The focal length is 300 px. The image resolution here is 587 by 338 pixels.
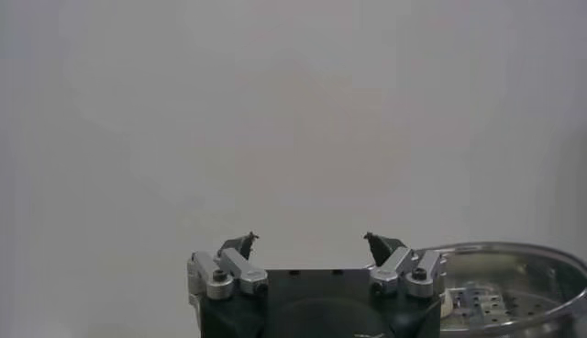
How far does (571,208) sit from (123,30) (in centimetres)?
114.8

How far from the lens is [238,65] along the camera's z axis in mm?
694

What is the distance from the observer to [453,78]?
0.732m

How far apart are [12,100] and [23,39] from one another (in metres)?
0.135

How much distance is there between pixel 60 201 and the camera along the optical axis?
663 mm

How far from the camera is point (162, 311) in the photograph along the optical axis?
697 mm

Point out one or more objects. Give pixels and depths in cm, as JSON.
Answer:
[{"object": "steamer", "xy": [514, 270], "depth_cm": 43.9}]

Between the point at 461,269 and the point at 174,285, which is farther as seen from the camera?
the point at 174,285

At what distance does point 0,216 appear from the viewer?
653mm

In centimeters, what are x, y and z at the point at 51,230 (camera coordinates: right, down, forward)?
(-54.0, 13.2, 66.3)

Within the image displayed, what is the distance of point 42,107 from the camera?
2.147 feet

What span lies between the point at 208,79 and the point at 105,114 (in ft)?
0.789

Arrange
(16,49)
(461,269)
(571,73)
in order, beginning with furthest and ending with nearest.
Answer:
(571,73) > (16,49) > (461,269)

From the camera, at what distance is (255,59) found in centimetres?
69.6

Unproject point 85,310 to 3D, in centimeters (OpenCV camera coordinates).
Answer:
(-47.8, 32.0, 68.1)

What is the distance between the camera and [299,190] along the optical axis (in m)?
0.709

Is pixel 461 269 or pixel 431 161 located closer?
pixel 461 269

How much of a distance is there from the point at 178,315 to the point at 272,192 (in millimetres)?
362
